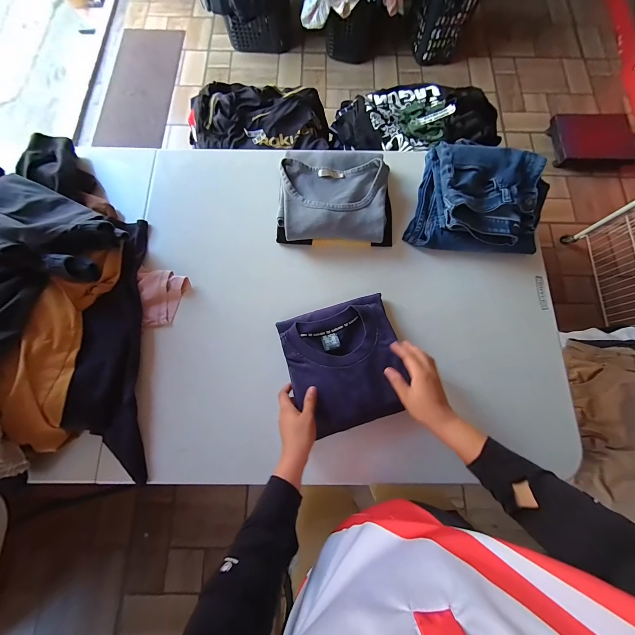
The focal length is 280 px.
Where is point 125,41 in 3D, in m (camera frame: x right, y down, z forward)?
(-1.251, -1.800, 1.800)

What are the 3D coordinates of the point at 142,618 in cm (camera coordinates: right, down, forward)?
(-65.2, 112.4, 103.1)

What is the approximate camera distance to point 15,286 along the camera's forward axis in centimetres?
51.1

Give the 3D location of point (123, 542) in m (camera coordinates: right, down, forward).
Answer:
(-0.767, 0.890, 1.091)

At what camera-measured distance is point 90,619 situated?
1055 mm

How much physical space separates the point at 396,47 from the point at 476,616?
2.39m

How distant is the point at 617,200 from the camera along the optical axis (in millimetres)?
1496

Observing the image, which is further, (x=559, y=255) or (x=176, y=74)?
(x=176, y=74)

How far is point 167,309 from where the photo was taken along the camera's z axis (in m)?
0.59

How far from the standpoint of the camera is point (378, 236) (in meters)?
0.58

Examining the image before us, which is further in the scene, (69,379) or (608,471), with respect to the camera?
(608,471)

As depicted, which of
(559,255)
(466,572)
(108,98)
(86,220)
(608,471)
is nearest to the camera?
(466,572)

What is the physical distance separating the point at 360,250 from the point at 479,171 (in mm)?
295

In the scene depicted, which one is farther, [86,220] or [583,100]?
[583,100]

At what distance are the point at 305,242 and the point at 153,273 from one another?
32.9cm

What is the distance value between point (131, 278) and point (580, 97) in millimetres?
2709

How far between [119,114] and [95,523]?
210.8 centimetres

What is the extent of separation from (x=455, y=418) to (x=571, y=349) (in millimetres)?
753

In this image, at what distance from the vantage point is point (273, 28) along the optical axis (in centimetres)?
163.6

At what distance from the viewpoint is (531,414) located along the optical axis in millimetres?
607

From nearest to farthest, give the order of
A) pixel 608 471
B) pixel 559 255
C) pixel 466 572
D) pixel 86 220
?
pixel 466 572 < pixel 86 220 < pixel 608 471 < pixel 559 255

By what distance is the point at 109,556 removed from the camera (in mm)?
1100

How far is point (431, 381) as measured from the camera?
0.44 m
